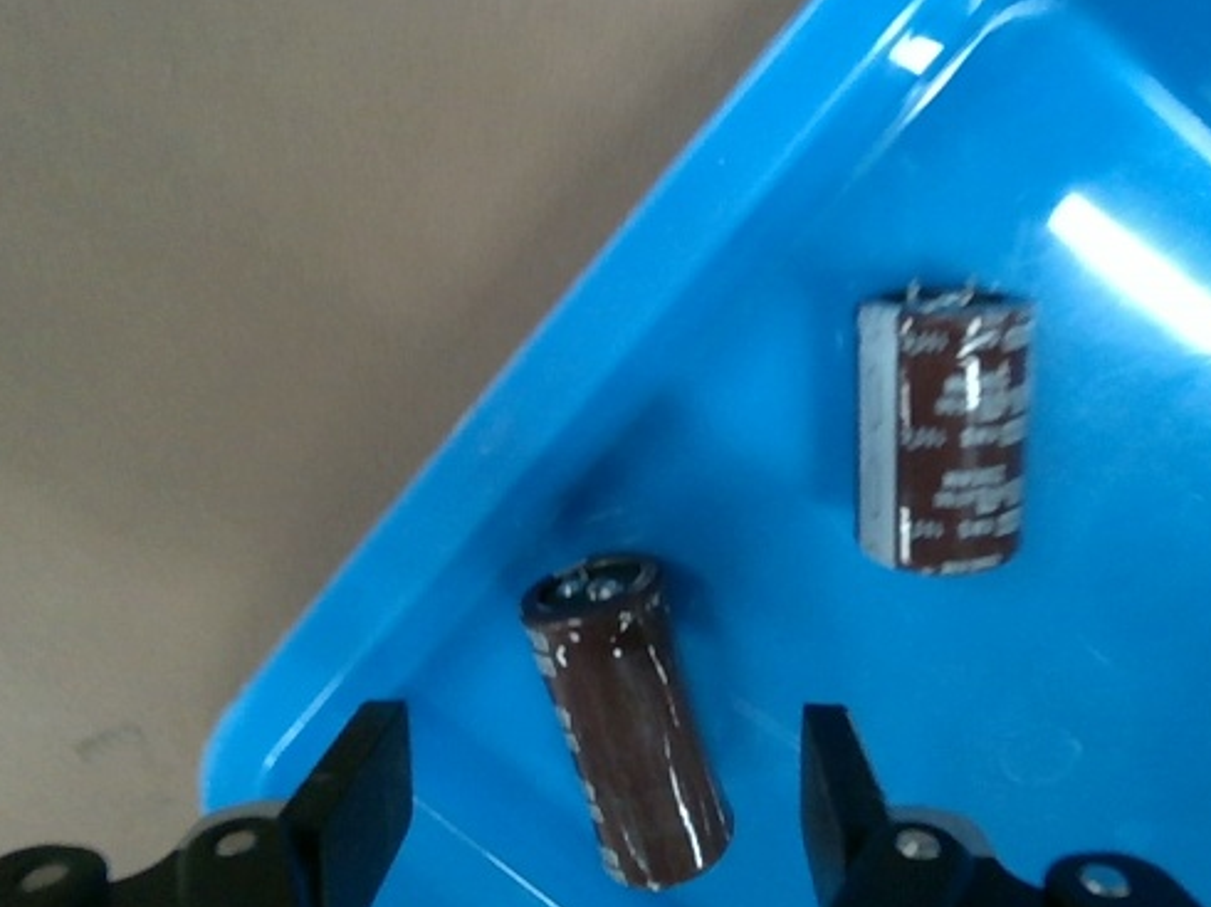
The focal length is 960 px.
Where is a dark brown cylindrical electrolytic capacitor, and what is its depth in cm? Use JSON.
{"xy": [596, 616], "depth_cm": 17.7}
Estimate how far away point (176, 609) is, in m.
0.221
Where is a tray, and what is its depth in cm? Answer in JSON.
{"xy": [1118, 77], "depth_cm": 16.5}
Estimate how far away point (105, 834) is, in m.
0.242
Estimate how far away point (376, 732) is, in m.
0.144
